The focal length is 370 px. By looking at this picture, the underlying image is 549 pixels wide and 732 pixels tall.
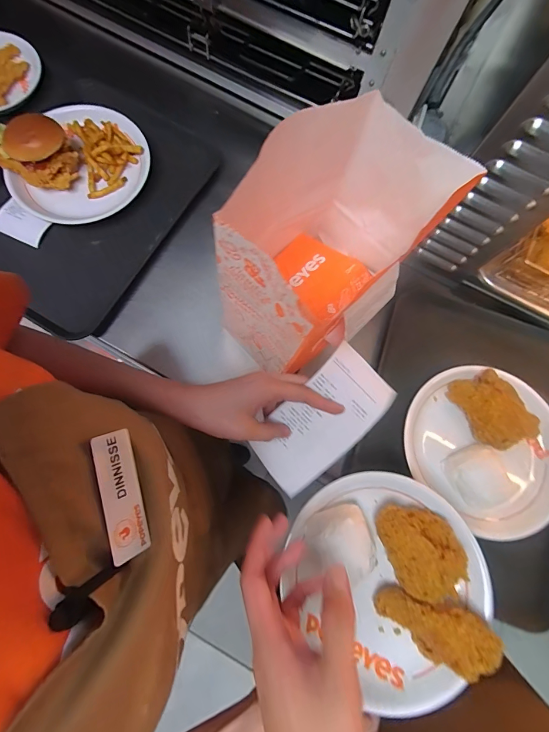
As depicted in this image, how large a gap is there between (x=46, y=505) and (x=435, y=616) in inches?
15.44

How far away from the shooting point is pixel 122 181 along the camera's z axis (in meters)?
0.575

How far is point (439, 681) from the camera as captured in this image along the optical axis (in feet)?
1.336

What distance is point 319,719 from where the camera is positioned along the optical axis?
245 millimetres

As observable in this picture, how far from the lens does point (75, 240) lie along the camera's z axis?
1.796 feet

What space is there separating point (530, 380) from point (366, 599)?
40.3 cm

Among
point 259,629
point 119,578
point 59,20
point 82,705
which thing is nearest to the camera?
point 82,705

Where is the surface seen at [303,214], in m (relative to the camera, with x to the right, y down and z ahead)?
(0.037, -0.203, 0.478)

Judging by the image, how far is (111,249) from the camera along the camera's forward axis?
1.885ft

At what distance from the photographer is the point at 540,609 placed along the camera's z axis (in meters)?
0.510

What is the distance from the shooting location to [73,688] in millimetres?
179

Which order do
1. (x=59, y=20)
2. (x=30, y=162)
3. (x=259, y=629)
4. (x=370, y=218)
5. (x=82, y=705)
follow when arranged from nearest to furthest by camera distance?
(x=82, y=705) < (x=259, y=629) < (x=370, y=218) < (x=30, y=162) < (x=59, y=20)

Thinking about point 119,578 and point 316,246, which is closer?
point 119,578

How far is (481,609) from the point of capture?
1.374 ft

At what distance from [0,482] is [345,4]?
0.641m

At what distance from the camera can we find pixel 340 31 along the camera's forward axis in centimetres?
48.2

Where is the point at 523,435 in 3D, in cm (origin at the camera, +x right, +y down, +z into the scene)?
(32.8, 8.8, 51.4)

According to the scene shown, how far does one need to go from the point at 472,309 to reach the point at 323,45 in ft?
1.483

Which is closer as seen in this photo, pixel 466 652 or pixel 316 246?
pixel 466 652

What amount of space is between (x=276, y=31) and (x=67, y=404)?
0.602 metres

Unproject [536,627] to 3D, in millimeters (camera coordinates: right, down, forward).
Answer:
(326, 324, 503)

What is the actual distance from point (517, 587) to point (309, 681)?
402mm

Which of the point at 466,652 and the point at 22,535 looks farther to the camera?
the point at 466,652
